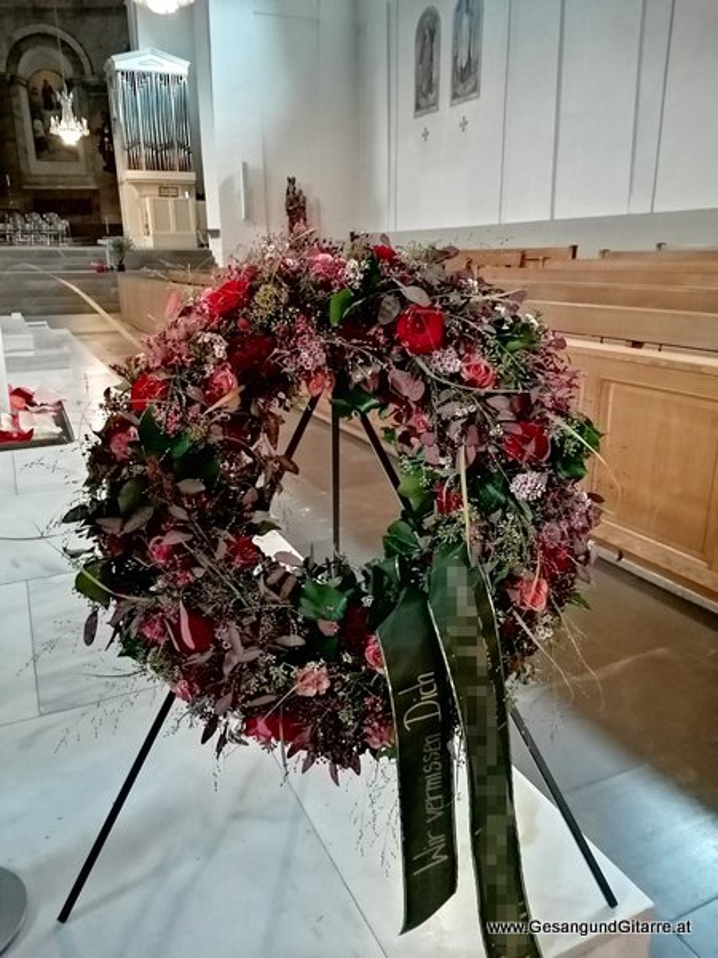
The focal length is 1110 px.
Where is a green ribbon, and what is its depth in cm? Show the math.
Position in the image: (422, 756)
Edge pixels: (412, 586), (431, 912)
Size in the image = sqrt((431 - 412)^2 + (912 - 586)^2) = 327 px
True size: about 40.0 cm
Distance from the camera = focal length * true size / size in the image = 1110 * 40.0 / 327 = 135.8 cm
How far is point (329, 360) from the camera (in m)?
1.435
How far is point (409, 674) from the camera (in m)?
1.342
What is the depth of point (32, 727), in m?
1.956
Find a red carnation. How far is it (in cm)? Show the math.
Position in the image: (273, 728)
Edge pixels: (244, 727), (303, 728)
Size in the image = sqrt((303 - 244)^2 + (728 - 727)^2) = 59 px
True size: about 7.7 cm
Distance from the camera = focal length * true size / size in the image = 1110 * 7.7 / 59 = 144.9 cm
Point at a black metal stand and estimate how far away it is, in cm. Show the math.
Position in the image: (335, 545)
Edge pixels: (110, 808), (517, 712)
Size in the image = sqrt((517 - 110)^2 + (808 - 712)^2) = 418 px
True size: about 61.4 cm
Distance from the camera = focal length * true size / size in the image = 1110 * 61.4 / 418 = 163.0 cm
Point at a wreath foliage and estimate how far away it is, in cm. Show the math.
Position in the image: (235, 468)
Edge pixels: (125, 655), (536, 320)
Size in the image = sqrt((536 - 125)^2 + (655 - 320)^2) = 530 px
True size: about 68.0 cm
Distance from the camera = focal length * true size / size in the image = 1110 * 68.0 / 530 = 142.4 cm
